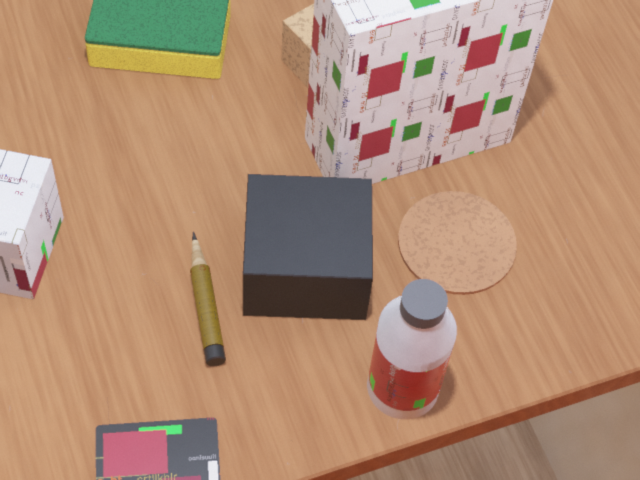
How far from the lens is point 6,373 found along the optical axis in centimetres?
93.9

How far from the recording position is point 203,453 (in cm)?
91.4

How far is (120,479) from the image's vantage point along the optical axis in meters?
0.900

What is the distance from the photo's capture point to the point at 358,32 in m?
0.870

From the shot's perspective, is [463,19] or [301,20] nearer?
[463,19]

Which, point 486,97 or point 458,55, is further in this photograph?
point 486,97

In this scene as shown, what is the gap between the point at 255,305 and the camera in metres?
0.959

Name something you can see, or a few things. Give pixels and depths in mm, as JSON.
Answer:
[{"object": "bottle", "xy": [411, 351], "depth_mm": 854}, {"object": "marker", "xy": [206, 307], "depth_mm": 959}]

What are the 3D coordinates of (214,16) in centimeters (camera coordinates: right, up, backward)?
(-8.8, 18.6, -107.9)

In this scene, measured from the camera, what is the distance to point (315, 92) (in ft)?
3.251

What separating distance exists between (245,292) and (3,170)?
0.195m

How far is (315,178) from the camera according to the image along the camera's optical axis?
96.6 cm

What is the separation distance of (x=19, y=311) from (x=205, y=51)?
262 mm

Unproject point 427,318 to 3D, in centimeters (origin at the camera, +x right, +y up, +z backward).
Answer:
(6.9, -5.0, -83.1)

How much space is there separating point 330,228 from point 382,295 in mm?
79

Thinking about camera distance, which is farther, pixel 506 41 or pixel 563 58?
pixel 563 58

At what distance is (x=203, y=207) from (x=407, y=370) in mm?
243

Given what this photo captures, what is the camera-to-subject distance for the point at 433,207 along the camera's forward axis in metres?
1.029
